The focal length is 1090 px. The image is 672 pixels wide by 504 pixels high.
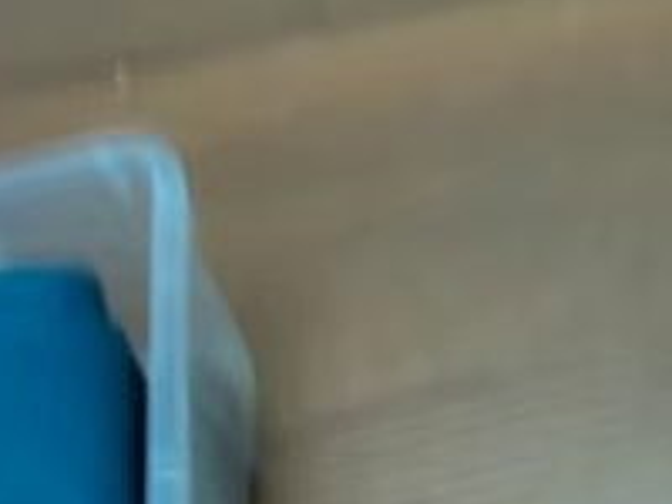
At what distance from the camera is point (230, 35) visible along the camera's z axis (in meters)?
0.70

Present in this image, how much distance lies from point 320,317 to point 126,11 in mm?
246

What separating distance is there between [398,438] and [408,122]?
19.4cm

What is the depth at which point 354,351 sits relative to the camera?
1.769 ft

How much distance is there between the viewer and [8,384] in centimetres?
43.2

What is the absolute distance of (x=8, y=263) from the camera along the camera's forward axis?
0.50 metres

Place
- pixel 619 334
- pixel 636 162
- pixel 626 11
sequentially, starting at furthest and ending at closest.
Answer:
pixel 626 11 → pixel 636 162 → pixel 619 334

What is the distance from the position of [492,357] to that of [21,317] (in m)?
0.20

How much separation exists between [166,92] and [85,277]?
23.9cm

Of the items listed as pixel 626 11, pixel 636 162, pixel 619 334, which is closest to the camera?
pixel 619 334

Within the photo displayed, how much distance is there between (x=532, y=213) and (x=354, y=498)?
0.17 meters

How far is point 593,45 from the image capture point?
2.003 feet

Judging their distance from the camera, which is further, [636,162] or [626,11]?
[626,11]

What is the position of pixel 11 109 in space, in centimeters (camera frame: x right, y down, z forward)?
(-19.1, -8.6, 71.6)

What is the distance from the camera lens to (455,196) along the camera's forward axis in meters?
0.58

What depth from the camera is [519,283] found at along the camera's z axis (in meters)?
0.53

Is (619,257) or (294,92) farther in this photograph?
(294,92)

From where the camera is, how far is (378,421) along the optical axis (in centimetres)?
51.3

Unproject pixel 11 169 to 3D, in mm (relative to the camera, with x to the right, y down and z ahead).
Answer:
(-127, -32, 473)

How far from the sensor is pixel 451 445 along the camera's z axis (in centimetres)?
49.4

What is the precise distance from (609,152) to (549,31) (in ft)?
0.33

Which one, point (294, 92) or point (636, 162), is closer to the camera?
point (636, 162)

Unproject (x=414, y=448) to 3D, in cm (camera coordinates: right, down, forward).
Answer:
(3.7, 9.0, 49.9)
